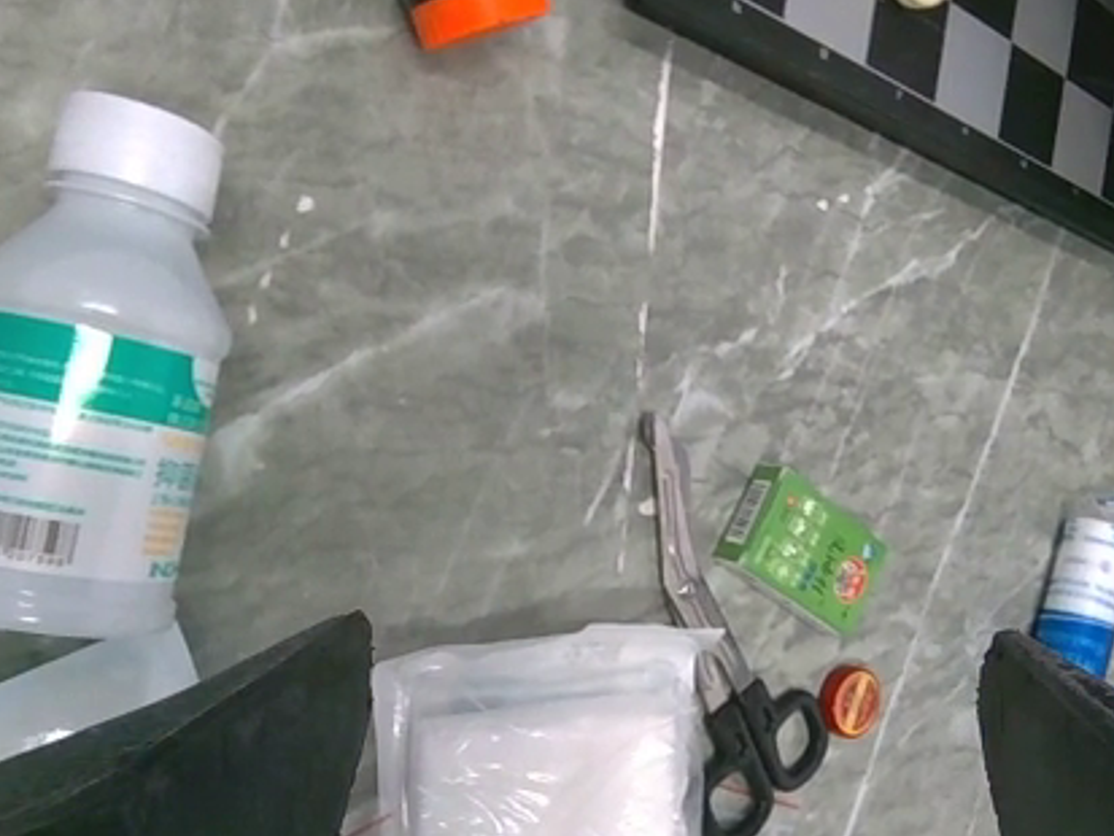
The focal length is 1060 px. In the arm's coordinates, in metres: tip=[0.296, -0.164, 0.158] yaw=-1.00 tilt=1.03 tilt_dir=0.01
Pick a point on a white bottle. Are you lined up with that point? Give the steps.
White bottle: pixel (98, 338)
Spot straight below the gripper: (305, 558)
Gap right in the image ~ -0.053 m
Gap up in the image ~ 0.046 m
Image right, in the arm's axes = (cos(yaw), sin(yaw)) = (cos(-1.00), sin(-1.00)) = (0.540, -0.841)
Image up, in the arm's axes = (-sin(yaw), cos(yaw)) = (0.841, 0.540)
Move = gap right * image right + gap up * image up = -0.053 * (0.540, -0.841) + 0.046 * (0.841, 0.540) = (0.010, 0.069) m
Goal = tip + move = (0.296, -0.164) + (0.010, 0.069) = (0.306, -0.095) m
Distance to move = sqrt(0.010**2 + 0.069**2) = 0.070 m
Lined up (within 0.02 m)? 0.070 >= 0.02, so no
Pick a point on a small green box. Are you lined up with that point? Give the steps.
Small green box: pixel (791, 540)
Spot straight below the gripper: (305, 558)
Gap right in the image ~ 0.148 m
Gap up in the image ~ -0.001 m
Image right, in the arm's axes = (cos(yaw), sin(yaw)) = (cos(-1.00), sin(-1.00)) = (0.540, -0.841)
Image up, in the arm's axes = (-sin(yaw), cos(yaw)) = (0.841, 0.540)
Move = gap right * image right + gap up * image up = 0.148 * (0.540, -0.841) + (-0.001) * (0.841, 0.540) = (0.079, -0.125) m
Goal = tip + move = (0.296, -0.164) + (0.079, -0.125) = (0.375, -0.289) m
Distance to move = sqrt(0.079**2 + (-0.125)**2) = 0.148 m
Lined up (within 0.02 m)? 0.148 >= 0.02, so no
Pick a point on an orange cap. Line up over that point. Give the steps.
Orange cap: pixel (476, 12)
Spot straight below the gripper: (305, 558)
Gap right in the image ~ 0.029 m
Gap up in the image ~ 0.128 m
Image right, in the arm's axes = (cos(yaw), sin(yaw)) = (cos(-1.00), sin(-1.00)) = (0.540, -0.841)
Image up, in the arm's axes = (-sin(yaw), cos(yaw)) = (0.841, 0.540)
Move = gap right * image right + gap up * image up = 0.029 * (0.540, -0.841) + 0.128 * (0.841, 0.540) = (0.123, 0.045) m
Goal = tip + move = (0.296, -0.164) + (0.123, 0.045) = (0.419, -0.119) m
Distance to move = sqrt(0.123**2 + 0.045**2) = 0.131 m
Already lined up (within 0.02 m)? 0.131 >= 0.02, so no
